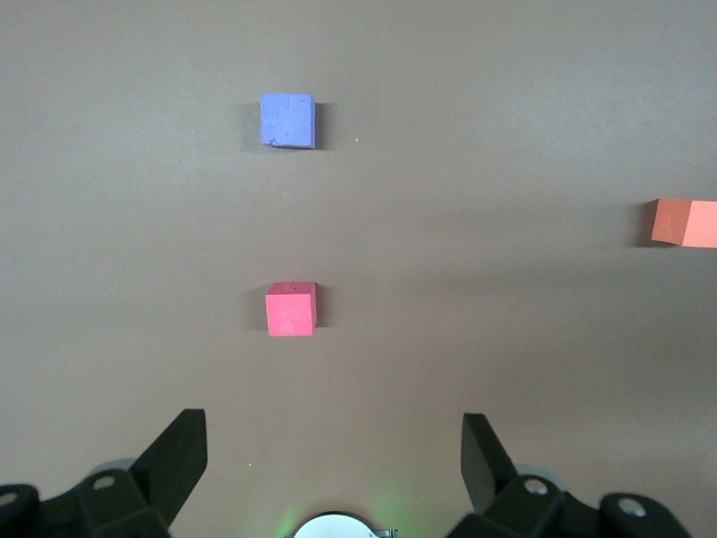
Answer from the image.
Input: Find a purple-blue cube and give the pixel.
Output: (288,120)
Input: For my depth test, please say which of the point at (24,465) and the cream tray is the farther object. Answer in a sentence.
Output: This photo doesn't show any cream tray.
Input: What's the camera depth reading for the pinkish-red cube at (291,309)? Roughly is fine. Answer in a sentence.
Output: The pinkish-red cube at (291,309) has a depth from the camera of 23 inches.
Input: Tell me the distance from the viewpoint to the point at (155,369). Roughly is fine. Answer in a sentence.
Output: Seen from the camera, the point at (155,369) lies at a depth of 26 inches.
Input: What's the depth to the point at (631,269)? Roughly is fine. Answer in a sentence.
Output: From where the picture was taken, the point at (631,269) is about 25 inches away.
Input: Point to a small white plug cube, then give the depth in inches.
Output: There isn't a small white plug cube in this view.
